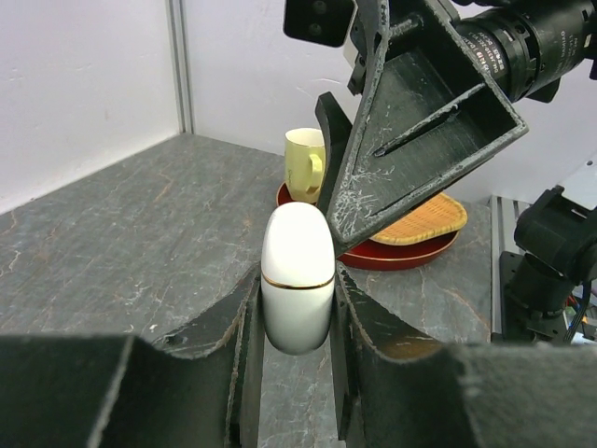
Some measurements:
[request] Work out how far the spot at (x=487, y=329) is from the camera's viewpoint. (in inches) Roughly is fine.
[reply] 17 in
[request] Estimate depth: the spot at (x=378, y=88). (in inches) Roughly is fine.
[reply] 6 in
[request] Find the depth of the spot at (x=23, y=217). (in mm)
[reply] 549 mm
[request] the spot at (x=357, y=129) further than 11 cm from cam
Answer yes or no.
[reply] yes
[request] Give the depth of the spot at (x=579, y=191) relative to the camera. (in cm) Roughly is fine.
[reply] 39 cm
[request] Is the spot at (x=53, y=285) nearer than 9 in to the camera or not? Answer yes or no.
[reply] no
